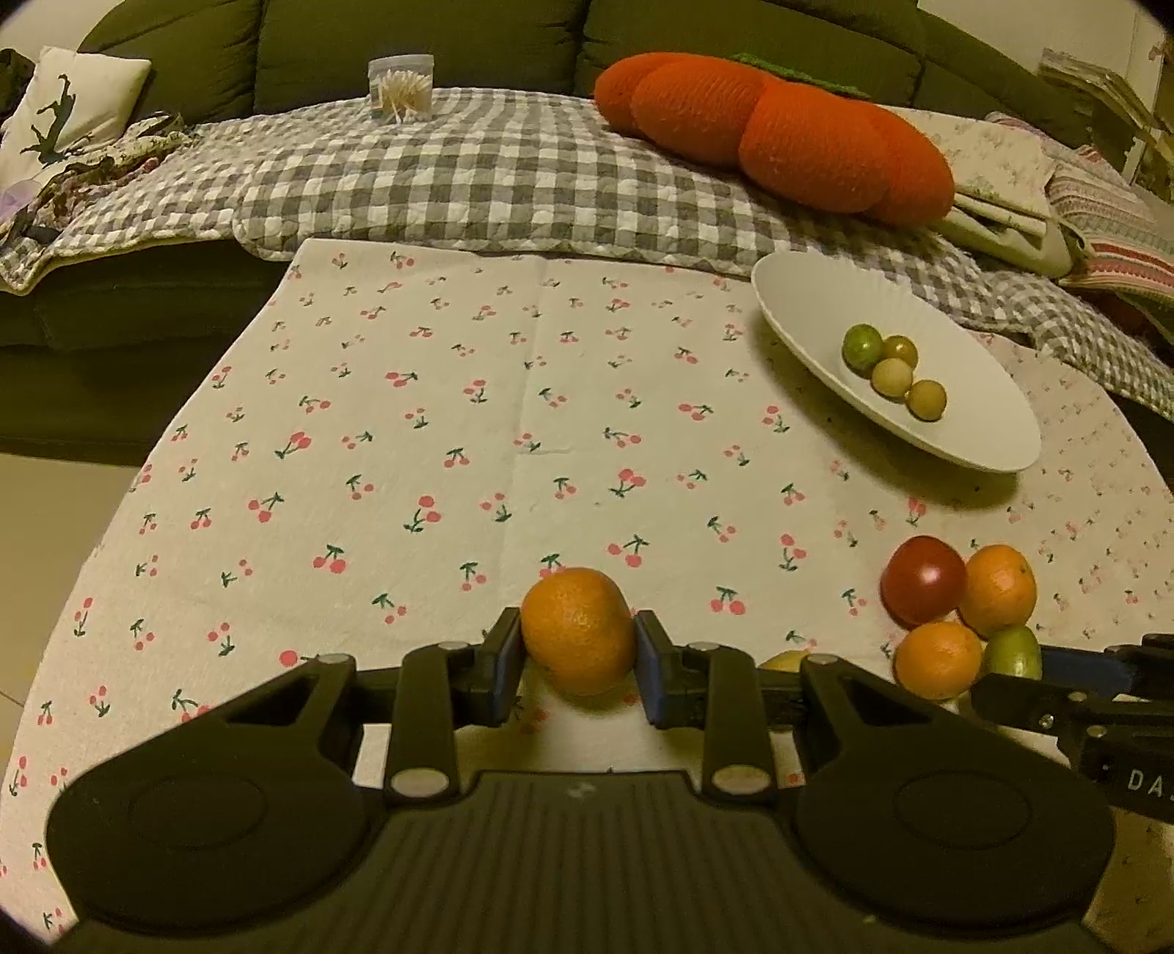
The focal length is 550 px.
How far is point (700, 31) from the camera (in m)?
0.62
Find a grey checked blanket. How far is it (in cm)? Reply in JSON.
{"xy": [507, 170], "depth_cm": 35.5}
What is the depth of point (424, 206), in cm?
34.6
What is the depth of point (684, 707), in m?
0.10
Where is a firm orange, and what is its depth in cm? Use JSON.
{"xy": [577, 617], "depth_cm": 13.2}
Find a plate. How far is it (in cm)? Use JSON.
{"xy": [813, 296], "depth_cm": 32.5}
